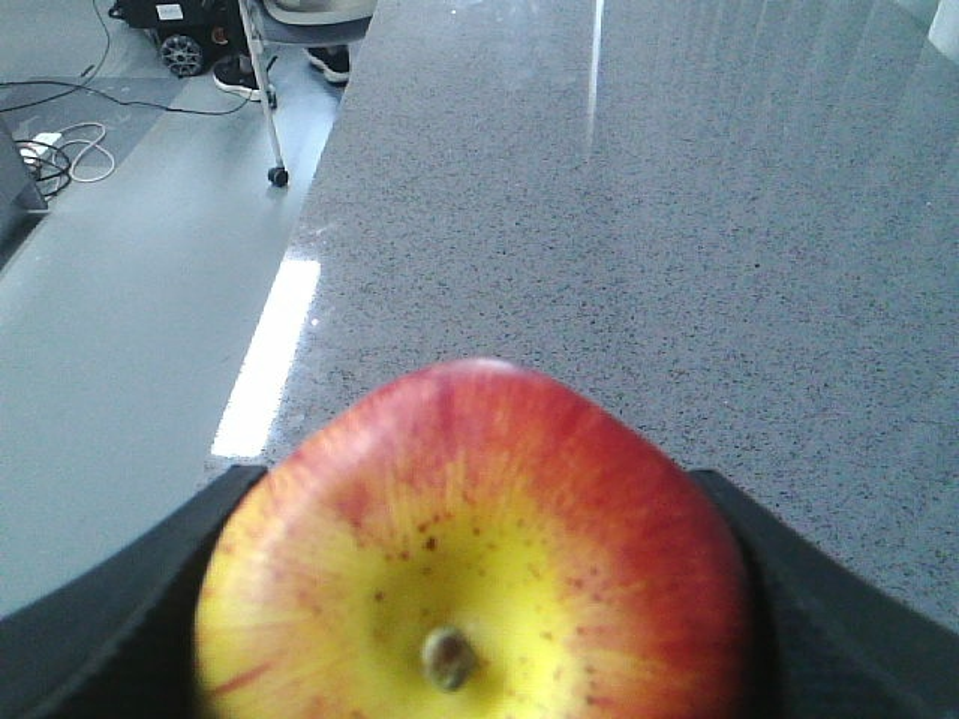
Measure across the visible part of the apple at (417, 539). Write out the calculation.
Actual span ≈ 6.4 cm
Opposite edges: (219, 539), (734, 539)
Apparent span = 734 - 219 = 515 px
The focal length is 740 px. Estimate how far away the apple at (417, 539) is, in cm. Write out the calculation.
Distance from the camera = focal length × actual span / apparent span = 740 × 6.4 / 515 = 9.2 cm
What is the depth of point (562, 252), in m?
0.60
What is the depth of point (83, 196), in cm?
226.3
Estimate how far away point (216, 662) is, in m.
0.08
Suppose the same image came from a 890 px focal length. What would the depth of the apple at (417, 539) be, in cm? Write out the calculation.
Distance from the camera = focal length × actual span / apparent span = 890 × 6.4 / 515 = 11.1 cm
